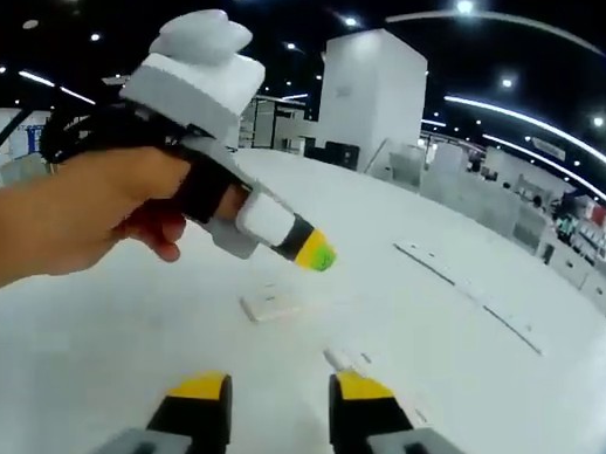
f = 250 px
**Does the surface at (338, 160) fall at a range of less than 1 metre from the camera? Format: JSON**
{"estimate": false}

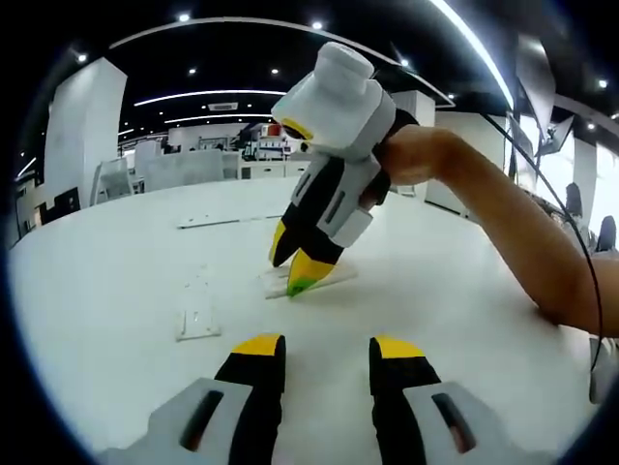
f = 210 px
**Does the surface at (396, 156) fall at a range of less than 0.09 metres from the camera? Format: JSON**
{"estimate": false}

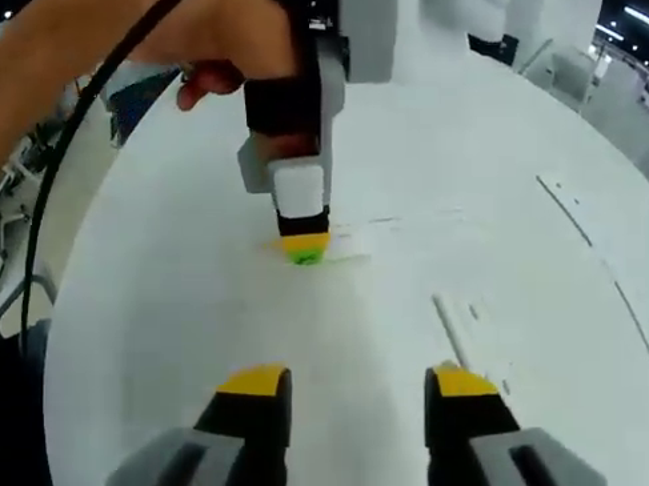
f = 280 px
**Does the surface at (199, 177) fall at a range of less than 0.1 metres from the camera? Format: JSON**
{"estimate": false}

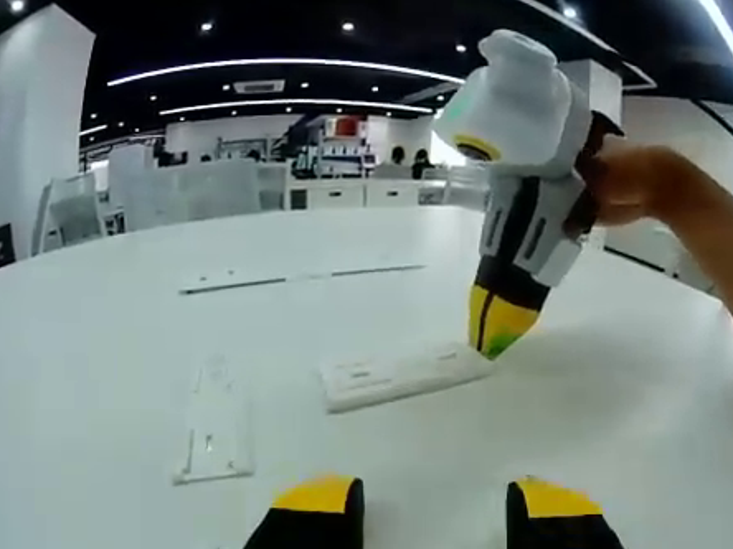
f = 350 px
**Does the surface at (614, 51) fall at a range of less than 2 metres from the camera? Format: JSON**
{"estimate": false}

